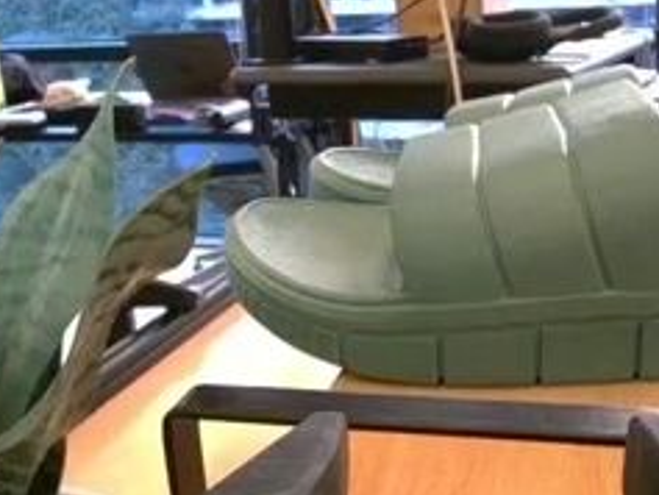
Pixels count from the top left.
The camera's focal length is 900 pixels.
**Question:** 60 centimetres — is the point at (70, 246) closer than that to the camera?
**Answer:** yes

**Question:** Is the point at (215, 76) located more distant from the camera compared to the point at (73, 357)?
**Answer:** yes

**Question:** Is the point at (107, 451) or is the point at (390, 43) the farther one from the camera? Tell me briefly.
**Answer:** The point at (390, 43), by depth.

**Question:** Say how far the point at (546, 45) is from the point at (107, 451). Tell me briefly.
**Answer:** About 79.2 centimetres.

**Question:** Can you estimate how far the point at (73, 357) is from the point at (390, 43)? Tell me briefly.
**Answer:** Looks like 100.5 centimetres.

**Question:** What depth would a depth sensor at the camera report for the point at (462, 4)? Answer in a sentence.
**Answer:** The point at (462, 4) sits about 118.2 centimetres away.

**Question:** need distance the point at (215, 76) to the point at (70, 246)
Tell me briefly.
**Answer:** About 218.9 centimetres.

